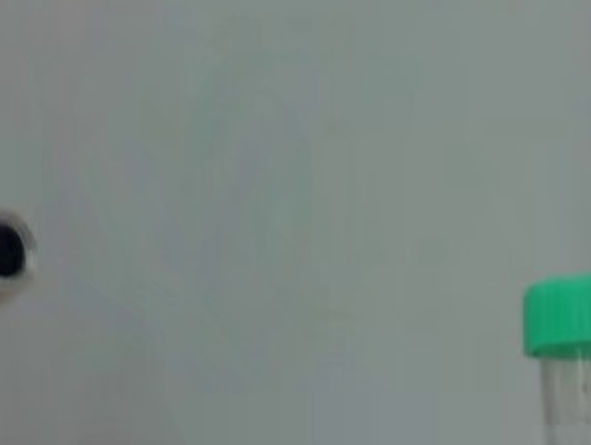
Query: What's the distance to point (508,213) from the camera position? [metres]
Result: 0.589 m
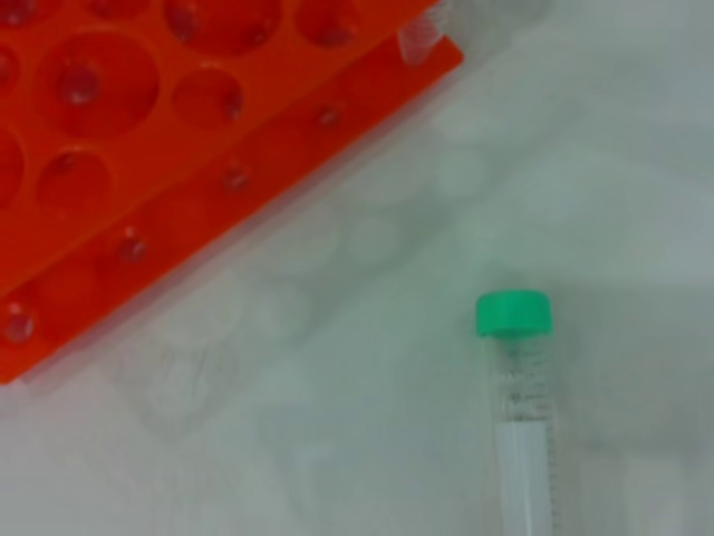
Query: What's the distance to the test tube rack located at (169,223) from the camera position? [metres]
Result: 0.183 m
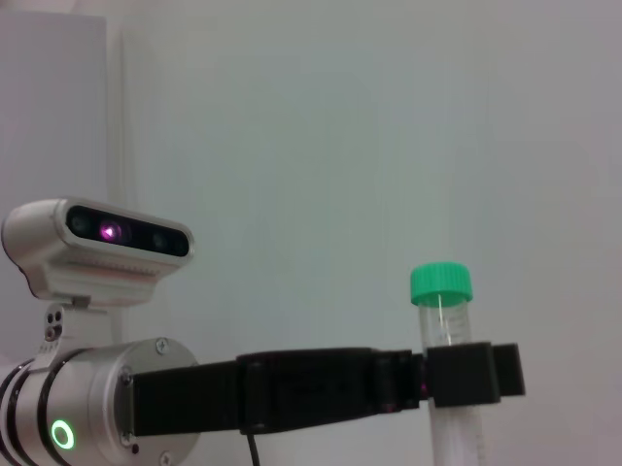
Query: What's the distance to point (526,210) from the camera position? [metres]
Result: 0.518 m
